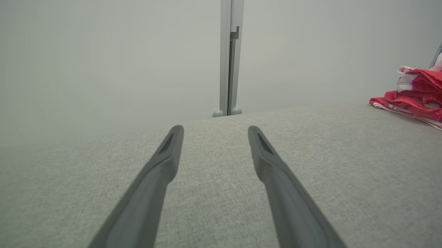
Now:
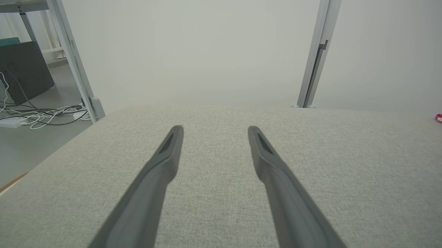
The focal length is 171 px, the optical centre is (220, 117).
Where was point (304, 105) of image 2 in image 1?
[228, 109]
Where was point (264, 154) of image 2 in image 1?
on the gripper
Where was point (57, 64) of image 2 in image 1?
out of view
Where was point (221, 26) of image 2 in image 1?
[80, 11]
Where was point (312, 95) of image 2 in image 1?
[235, 96]
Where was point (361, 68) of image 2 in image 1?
[279, 58]
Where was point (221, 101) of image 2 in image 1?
[118, 125]
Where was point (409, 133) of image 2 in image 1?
[370, 141]
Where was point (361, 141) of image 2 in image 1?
[319, 185]
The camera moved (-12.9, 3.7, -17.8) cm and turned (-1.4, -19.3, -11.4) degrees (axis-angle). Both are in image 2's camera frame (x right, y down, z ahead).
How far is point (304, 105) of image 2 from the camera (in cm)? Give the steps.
Match in image 1: (228, 109)
Lens distortion: small
With the camera's turn undone = (228, 109) rotated by (1.4, 19.3, 11.4) degrees = (291, 112)
Shift in x = 291 - 304 = -13 px
Pixels from centre = 291 - 220 = 71 px
Depth = (focal length * move right - pixels from centre * move ahead) / shift = (171 * (-12.9) - 71 * (-17.8)) / (-13) = (-2205.9 - (-1263.8)) / (-13) = -942.1 / (-13) = 72.5 cm
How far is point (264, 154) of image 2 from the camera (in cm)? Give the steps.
Match in image 1: it moves with the camera, so can't triangulate
Depth ~ 7.8 cm
